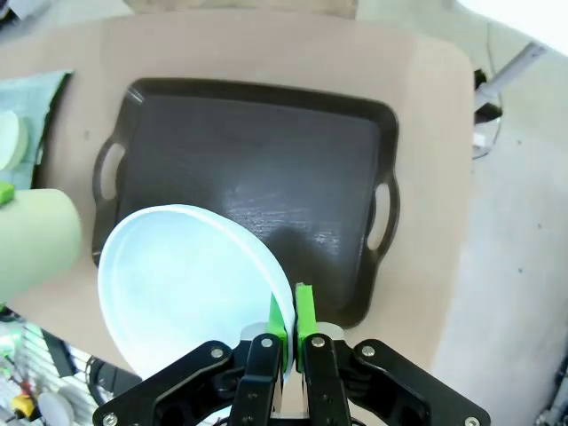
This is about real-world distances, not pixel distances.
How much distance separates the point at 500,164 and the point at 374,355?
151.8 centimetres

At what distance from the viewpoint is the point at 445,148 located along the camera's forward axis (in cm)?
39.4

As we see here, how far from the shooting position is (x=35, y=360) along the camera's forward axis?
0.599 metres

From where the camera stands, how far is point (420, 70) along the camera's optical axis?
402 mm

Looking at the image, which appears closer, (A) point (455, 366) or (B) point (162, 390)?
(B) point (162, 390)

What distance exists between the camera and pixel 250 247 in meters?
0.128

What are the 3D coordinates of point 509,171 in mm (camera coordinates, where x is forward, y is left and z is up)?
(1240, -1029, 222)

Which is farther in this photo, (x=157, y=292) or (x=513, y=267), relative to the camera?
(x=513, y=267)

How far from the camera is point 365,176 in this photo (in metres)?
0.402

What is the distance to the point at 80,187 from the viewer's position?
1.456 feet

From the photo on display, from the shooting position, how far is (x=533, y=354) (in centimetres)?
118.2

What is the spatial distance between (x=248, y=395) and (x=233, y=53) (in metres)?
0.460

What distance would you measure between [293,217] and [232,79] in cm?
21.6

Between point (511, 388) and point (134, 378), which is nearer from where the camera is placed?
point (134, 378)

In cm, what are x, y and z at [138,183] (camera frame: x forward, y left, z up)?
(42.8, 21.6, 5.2)

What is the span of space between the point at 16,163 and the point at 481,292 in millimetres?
1636

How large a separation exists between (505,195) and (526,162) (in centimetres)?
22.1

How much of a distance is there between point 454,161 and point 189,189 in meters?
0.362

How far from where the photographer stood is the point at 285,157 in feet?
1.349

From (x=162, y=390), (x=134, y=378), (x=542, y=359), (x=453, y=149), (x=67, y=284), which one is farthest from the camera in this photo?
(x=542, y=359)

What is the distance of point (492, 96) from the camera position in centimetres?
82.9

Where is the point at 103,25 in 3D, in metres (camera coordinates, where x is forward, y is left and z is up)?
(0.457, 0.348, 0.366)

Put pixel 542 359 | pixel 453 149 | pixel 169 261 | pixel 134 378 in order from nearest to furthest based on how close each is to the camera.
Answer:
pixel 169 261
pixel 453 149
pixel 134 378
pixel 542 359
